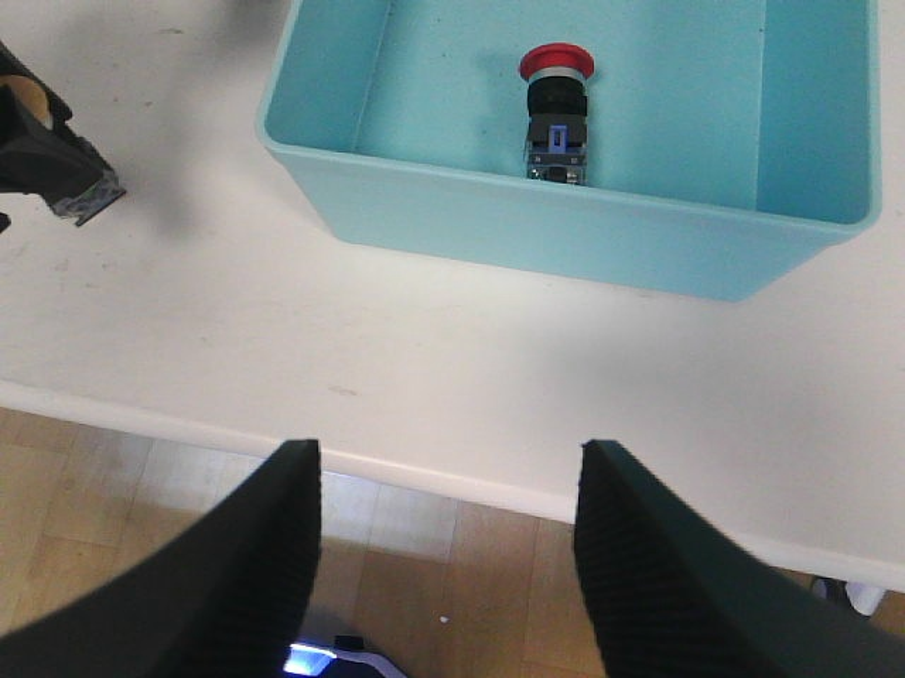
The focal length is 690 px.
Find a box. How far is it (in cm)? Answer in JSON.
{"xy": [733, 165], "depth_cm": 37.5}
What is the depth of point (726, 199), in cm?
36.8
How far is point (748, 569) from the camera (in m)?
0.077
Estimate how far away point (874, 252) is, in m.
0.368
